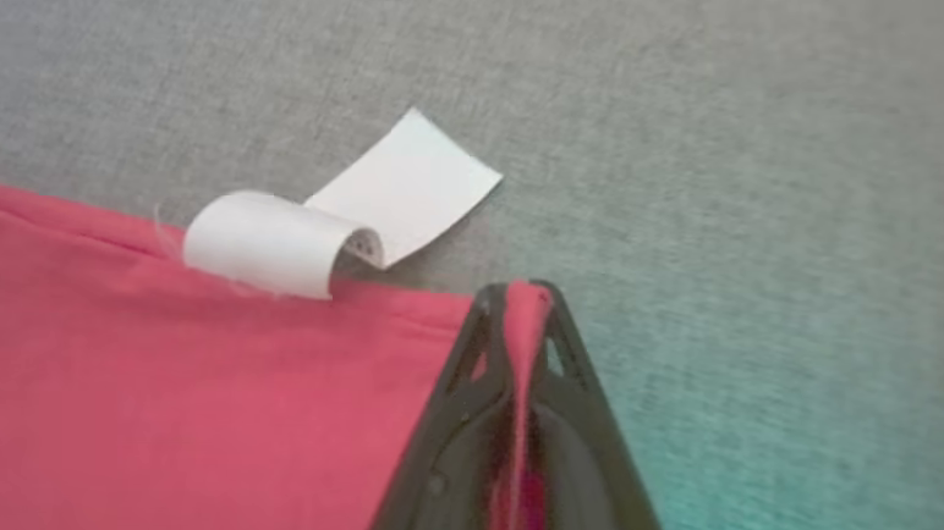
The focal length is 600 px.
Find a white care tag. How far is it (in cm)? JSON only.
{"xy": [261, 239], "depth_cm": 10.0}
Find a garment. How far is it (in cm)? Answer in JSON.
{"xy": [65, 441], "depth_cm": 9.9}
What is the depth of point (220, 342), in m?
0.106
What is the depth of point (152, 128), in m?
0.126
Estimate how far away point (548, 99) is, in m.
0.134
